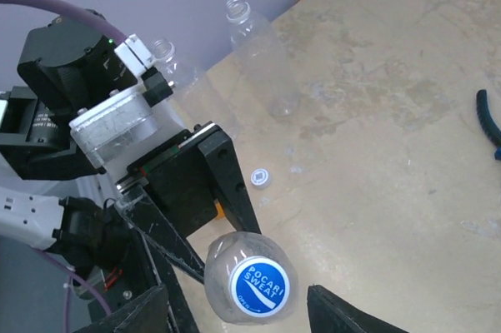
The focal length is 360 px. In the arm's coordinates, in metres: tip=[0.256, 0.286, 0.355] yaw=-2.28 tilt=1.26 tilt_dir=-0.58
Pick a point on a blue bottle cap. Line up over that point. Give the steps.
Blue bottle cap: at (259, 285)
Spot straight below the gripper: (267, 311)
Error right in the picture ≈ -0.001 m
Error up in the picture ≈ 0.012 m
Picture right, in the arm's axes = (cos(yaw), sin(yaw)) = (cos(-2.28), sin(-2.28)) = (-0.651, -0.759)
Picture up, in the arm's axes = (-sin(yaw), cos(yaw)) = (0.759, -0.651)
Move = error right × picture right + error up × picture up = -0.001 × (-0.651, -0.759) + 0.012 × (0.759, -0.651) = (0.010, -0.007) m
New position = tip + move = (0.256, 0.286) + (0.010, -0.007) = (0.266, 0.279) m
Length of the move = √(0.010² + (-0.007)²) = 0.012 m
Lined up before the move (within 0.02 m)? 0.012 < 0.02, so yes
